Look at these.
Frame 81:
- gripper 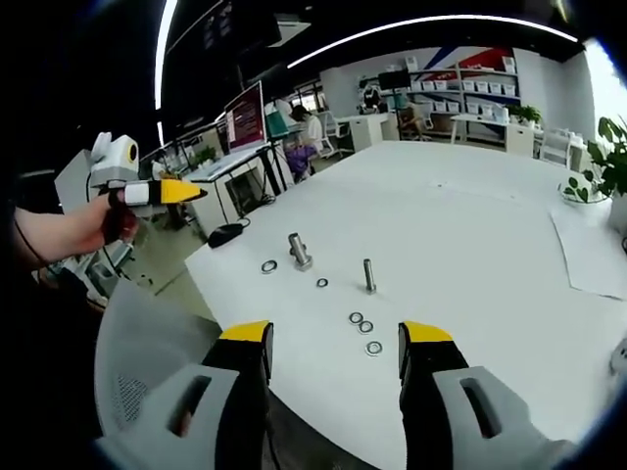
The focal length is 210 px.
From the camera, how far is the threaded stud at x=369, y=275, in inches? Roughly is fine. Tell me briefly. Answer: Looks like 10 in.
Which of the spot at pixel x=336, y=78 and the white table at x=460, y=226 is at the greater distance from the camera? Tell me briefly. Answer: That would be the spot at pixel x=336, y=78.
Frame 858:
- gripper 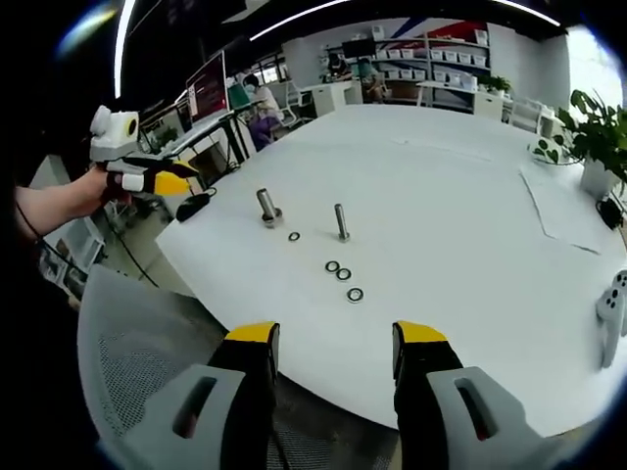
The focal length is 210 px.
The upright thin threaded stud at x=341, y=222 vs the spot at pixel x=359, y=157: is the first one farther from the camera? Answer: no
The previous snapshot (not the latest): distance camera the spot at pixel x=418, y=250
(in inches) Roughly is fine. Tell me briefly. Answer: Around 13 in.
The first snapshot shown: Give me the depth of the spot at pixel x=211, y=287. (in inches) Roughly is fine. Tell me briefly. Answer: Approximately 15 in.
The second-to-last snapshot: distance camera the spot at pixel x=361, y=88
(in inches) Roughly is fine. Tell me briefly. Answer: That's 178 in.
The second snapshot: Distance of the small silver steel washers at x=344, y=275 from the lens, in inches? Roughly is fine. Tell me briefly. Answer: It's about 10 in away.
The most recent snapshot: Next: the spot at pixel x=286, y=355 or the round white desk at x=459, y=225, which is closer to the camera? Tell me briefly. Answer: The spot at pixel x=286, y=355 is nearer.
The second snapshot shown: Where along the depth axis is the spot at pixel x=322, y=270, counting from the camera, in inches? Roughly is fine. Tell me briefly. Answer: Approximately 10 in.
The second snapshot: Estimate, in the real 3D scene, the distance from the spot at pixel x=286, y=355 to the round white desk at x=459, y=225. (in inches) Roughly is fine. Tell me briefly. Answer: About 12 in, straight-line.
